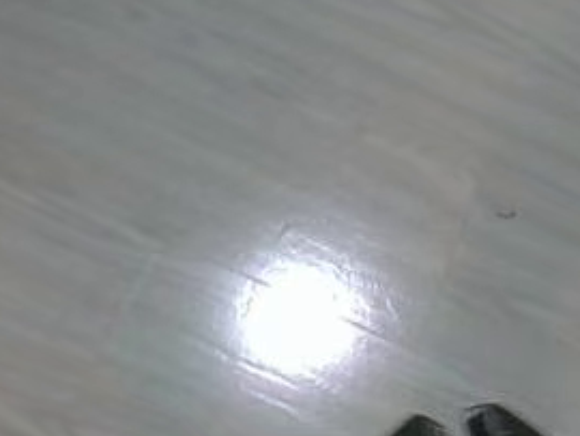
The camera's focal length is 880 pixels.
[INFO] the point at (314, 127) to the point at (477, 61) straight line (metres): 0.175
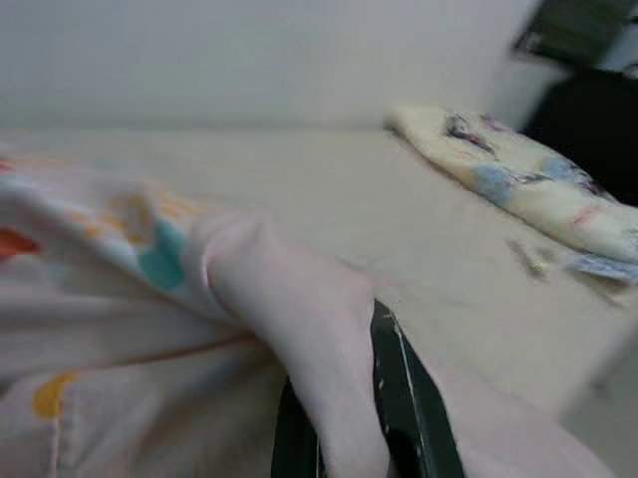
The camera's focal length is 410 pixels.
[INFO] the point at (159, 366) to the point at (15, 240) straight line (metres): 0.073
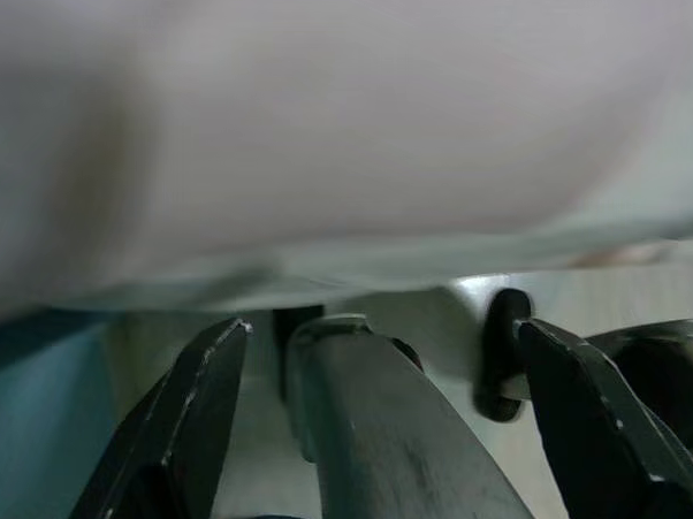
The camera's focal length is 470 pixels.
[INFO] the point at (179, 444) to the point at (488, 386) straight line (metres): 0.649
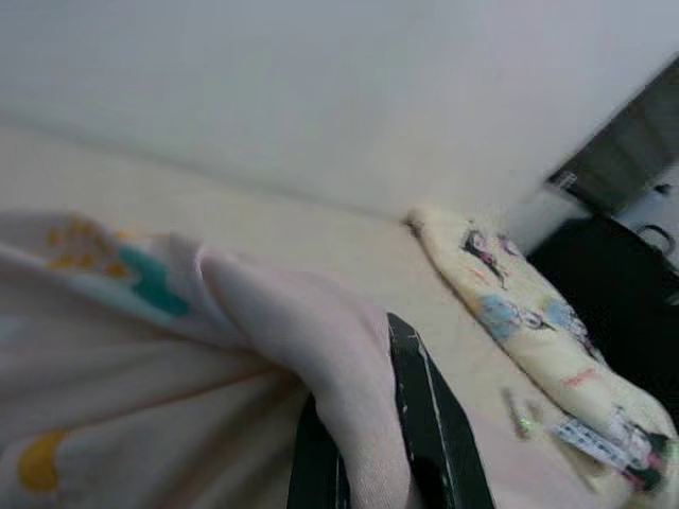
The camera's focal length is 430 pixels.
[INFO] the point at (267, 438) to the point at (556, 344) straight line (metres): 1.269
